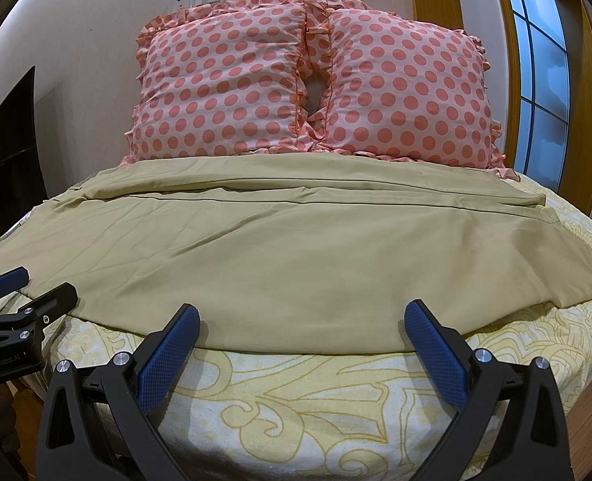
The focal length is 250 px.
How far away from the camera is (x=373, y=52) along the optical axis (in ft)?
1.176

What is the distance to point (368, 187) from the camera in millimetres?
264

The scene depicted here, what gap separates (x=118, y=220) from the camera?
0.219m

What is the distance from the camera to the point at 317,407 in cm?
8.0

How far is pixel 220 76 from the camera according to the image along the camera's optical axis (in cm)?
41.0

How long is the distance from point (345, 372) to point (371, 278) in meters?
0.063

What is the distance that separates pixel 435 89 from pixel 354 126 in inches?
7.34

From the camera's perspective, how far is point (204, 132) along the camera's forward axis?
1.440ft

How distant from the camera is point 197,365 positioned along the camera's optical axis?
95 millimetres

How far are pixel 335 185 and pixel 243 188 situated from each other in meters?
0.104

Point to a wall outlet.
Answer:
[181,1]

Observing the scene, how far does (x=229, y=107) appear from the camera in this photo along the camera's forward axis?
1.399ft

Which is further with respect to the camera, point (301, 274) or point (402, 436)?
point (301, 274)

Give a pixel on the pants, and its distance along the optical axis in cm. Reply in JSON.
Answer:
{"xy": [286, 263], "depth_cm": 15.7}

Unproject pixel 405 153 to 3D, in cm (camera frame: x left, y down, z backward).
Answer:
(-20.6, -16.4, -41.6)

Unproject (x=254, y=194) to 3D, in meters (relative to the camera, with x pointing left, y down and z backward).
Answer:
(0.045, -0.049, -0.258)

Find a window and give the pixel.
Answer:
(543, 79)

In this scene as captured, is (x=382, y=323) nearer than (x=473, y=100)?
Yes

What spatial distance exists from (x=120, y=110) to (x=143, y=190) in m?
0.533
